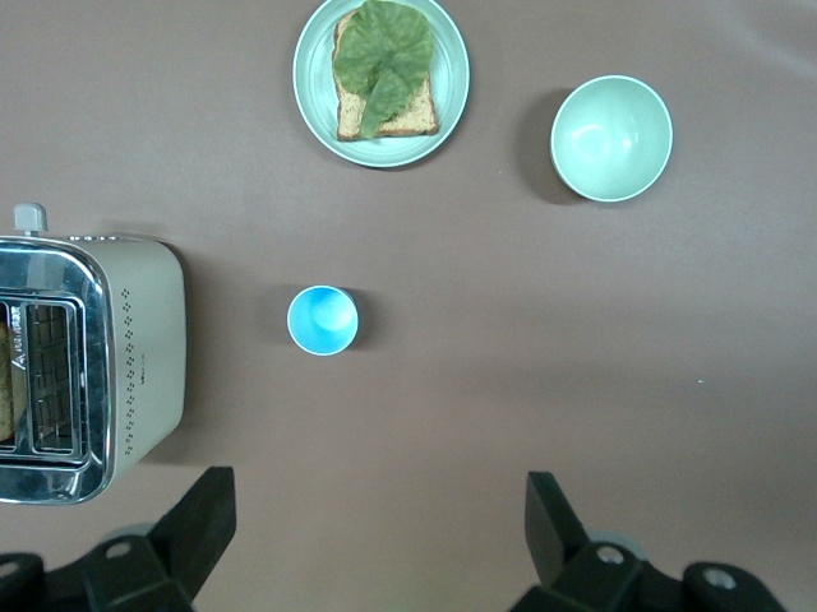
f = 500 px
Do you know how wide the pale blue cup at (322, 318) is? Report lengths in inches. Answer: 3.3 in
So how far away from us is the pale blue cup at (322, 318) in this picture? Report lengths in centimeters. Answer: 61.3 cm
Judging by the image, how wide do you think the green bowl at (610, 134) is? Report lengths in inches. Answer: 5.2 in
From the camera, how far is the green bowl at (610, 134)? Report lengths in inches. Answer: 22.7 in
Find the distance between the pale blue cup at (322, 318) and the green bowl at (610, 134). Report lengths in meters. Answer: 0.408 m
